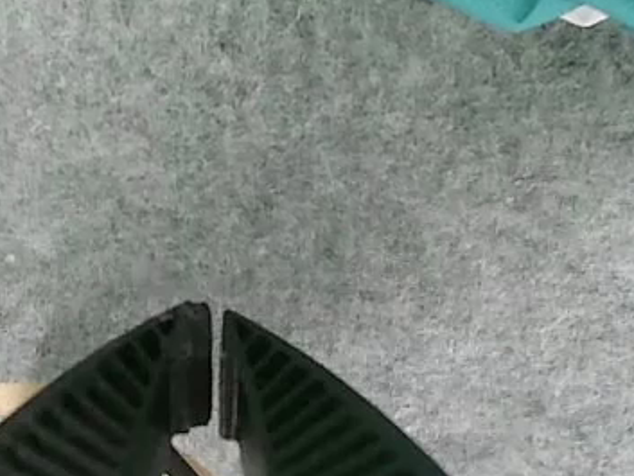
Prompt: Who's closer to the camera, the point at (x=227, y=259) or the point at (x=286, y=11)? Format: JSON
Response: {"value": "point at (x=286, y=11)"}

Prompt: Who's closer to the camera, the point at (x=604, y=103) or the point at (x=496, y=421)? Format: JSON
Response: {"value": "point at (x=604, y=103)"}

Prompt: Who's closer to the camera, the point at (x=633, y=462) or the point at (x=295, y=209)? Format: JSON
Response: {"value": "point at (x=295, y=209)"}

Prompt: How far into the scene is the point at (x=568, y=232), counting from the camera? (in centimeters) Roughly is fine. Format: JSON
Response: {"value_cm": 22}

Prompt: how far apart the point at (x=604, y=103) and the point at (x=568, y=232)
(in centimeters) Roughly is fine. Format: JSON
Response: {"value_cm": 4}

